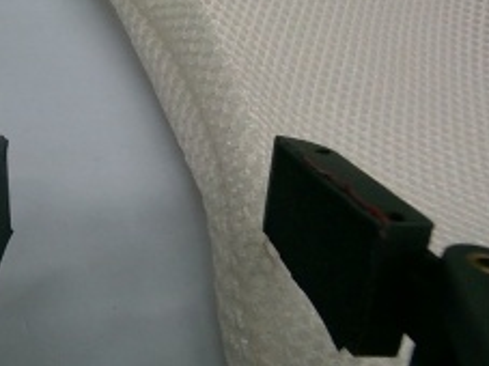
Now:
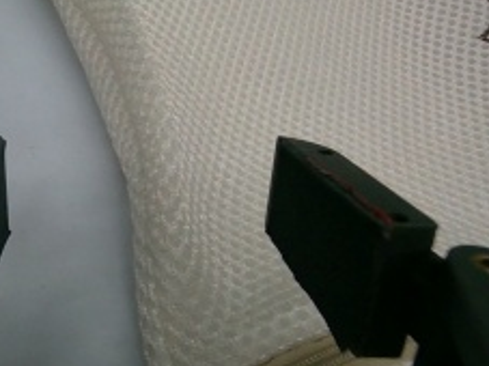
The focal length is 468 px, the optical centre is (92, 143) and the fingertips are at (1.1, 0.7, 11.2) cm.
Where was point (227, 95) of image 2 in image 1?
[300, 109]
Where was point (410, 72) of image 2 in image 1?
out of view
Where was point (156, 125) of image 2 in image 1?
[239, 137]
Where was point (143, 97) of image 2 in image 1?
[222, 107]
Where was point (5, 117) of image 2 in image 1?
[66, 127]
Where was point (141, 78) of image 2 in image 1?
[218, 87]
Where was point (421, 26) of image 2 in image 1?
out of view
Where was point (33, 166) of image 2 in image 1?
[97, 178]
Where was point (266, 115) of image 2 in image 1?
[342, 131]
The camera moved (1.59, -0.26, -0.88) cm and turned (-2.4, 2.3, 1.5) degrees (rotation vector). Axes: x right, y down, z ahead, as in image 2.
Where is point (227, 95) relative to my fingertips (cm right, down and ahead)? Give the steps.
Same point in image 1: (300, 109)
Lens distortion: small
Without the rotation = (300, 109) rotated by (2.4, -2.3, -1.5) degrees = (277, 85)
Disparity in x = 277 − 227 = 50 px
Pixels from centre = 277 − 92 = 185 px
Depth = (focal length × move right − pixels from centre × move ahead) ÷ disparity = (468 × 1.59 − 185 × (-0.88)) ÷ 50 = (744.12 − (-162.8)) ÷ 50 = 906.92 ÷ 50 = 18.1 cm
Right of the camera = (x − centre x) × depth ÷ focal length = (227 − 92) × 18.1 ÷ 468 = 5.2 cm
Down from the camera = (y − centre y) × depth ÷ focal length = (95 − 143) × 18.1 ÷ 468 = -1.9 cm
Offset = (right, down, depth) − fingertips = (5.2, -1.9, 18.1) − (1.1, 0.7, 11.2) = (4.1, -2.6, 6.9) cm
Between the fingers? no
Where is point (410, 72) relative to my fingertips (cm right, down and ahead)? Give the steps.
Same point in image 1: out of view, so can't triangulate
Depth ≈ 18.9 cm
Right of the camera ≈ 13.0 cm
Down from the camera ≈ -2.9 cm
Offset = (right, down, depth) − fingertips = (13.0, -2.9, 18.9) − (1.1, 0.7, 11.2) = (11.9, -3.6, 7.7) cm
Between the fingers? no
